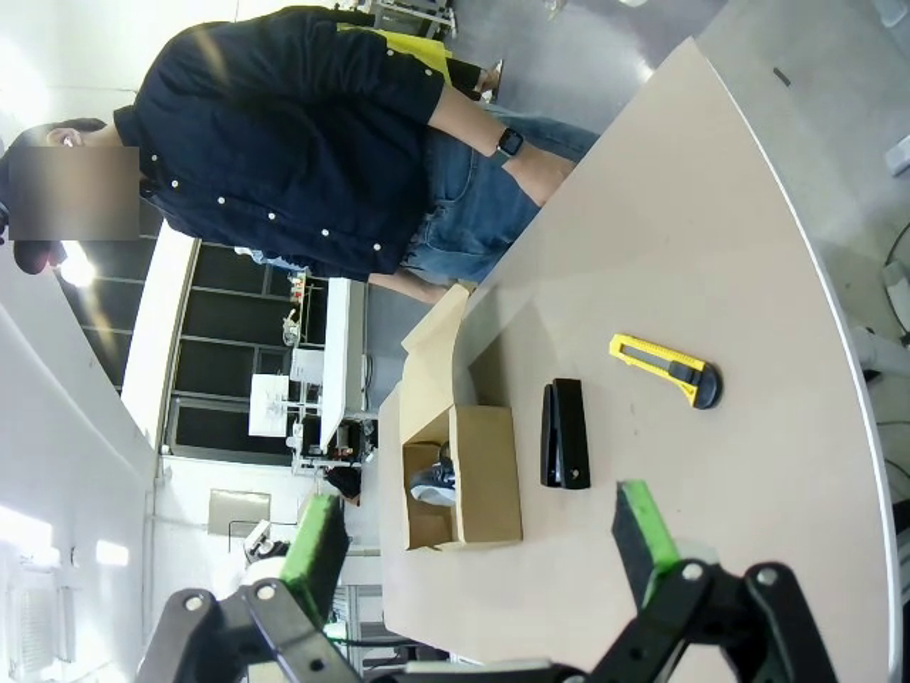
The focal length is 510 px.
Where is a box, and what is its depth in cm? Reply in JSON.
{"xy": [437, 394], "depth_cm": 73.5}
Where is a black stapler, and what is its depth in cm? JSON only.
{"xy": [563, 434], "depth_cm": 52.9}
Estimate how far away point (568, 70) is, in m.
2.19
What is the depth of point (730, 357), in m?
0.37
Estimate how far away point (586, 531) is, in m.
0.51
